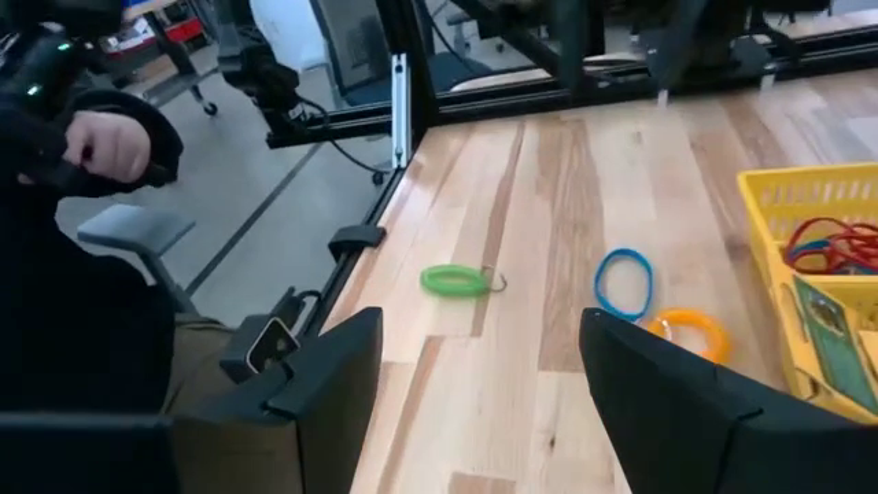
the yellow basket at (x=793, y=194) left/right of gripper: right
fingertip advance needed to reach the yellow basket: 8in
